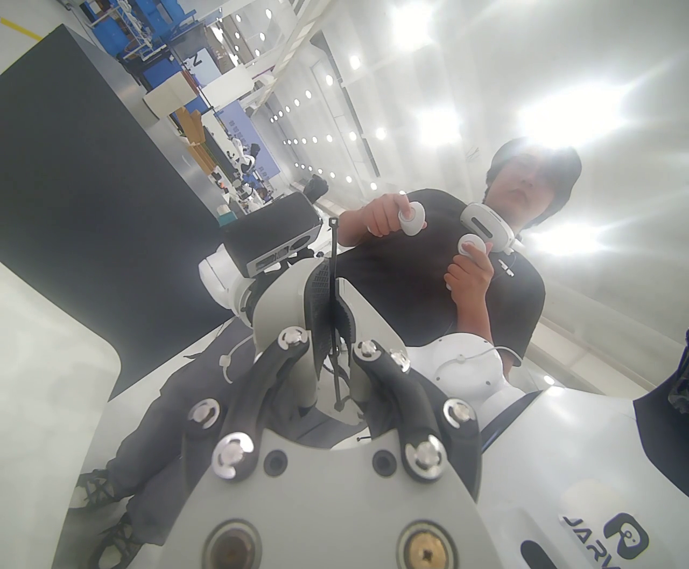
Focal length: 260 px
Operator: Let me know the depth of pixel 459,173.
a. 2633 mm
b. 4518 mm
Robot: b.
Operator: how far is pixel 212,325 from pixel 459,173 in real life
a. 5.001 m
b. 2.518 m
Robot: a.
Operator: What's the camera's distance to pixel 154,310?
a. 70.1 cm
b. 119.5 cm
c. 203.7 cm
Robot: a.
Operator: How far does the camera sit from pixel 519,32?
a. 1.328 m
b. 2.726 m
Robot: b.
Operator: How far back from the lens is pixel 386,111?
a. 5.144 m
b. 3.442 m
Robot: a.
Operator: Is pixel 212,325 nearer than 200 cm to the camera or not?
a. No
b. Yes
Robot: b.
